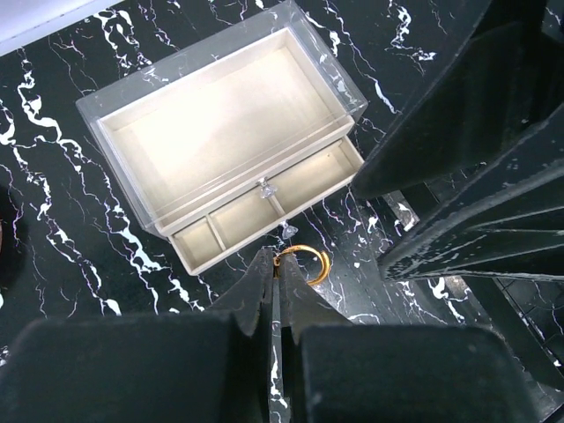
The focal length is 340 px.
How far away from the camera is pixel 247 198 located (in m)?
0.394

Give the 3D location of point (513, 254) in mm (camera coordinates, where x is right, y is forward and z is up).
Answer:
(81, 119, -14)

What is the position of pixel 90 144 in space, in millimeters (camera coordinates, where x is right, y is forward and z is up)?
(-228, 403, 83)

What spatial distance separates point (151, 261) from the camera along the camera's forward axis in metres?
0.382

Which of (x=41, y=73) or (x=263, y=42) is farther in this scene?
(x=41, y=73)

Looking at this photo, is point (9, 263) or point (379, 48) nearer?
point (9, 263)

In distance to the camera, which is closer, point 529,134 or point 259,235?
point 529,134

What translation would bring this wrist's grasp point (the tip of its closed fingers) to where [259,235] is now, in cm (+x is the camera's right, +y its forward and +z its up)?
(-2.4, 22.3, -0.3)

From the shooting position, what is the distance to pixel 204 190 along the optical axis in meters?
0.349

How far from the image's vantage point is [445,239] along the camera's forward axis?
4.35 inches

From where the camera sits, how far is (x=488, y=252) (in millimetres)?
118

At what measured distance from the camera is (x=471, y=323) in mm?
395

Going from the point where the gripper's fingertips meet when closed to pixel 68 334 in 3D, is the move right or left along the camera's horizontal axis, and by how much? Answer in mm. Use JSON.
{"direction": "left", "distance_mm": 19}

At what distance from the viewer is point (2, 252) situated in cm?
37.2

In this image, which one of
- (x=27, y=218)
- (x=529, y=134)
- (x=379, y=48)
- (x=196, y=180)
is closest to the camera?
(x=529, y=134)

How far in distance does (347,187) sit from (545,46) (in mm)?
297

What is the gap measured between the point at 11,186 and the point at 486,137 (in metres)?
0.463

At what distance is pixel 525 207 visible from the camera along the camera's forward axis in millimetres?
96

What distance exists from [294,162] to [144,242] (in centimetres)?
19.0

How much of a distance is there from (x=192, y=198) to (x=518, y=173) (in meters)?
0.300

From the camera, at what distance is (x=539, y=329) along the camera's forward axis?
400 millimetres

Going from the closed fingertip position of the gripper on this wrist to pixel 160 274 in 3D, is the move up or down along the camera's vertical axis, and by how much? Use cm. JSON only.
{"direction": "down", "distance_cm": 4.7}

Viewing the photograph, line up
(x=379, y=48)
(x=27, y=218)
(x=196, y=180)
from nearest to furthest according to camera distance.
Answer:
(x=196, y=180), (x=27, y=218), (x=379, y=48)

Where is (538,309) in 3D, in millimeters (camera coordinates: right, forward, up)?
(304, 404, -113)

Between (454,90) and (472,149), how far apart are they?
0.033 meters

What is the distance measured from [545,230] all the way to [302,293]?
8.1cm

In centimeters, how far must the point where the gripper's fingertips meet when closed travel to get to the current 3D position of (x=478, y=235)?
7.7
